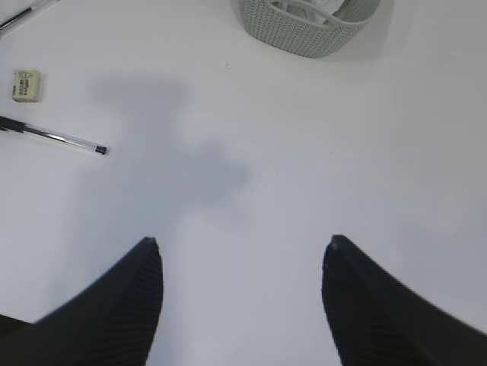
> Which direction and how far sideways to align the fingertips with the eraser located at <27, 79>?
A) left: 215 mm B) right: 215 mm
A
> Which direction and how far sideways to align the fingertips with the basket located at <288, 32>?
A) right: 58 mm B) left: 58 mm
A
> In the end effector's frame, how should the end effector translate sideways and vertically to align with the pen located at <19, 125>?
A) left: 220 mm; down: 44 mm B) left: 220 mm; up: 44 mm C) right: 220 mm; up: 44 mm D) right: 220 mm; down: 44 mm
A
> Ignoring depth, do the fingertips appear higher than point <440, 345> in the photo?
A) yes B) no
A
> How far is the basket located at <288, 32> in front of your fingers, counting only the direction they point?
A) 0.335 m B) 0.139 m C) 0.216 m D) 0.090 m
A
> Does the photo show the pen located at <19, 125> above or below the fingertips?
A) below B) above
B
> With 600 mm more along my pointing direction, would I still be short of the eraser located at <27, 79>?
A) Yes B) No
B
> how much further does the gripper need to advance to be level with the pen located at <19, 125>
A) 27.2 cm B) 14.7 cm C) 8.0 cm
A
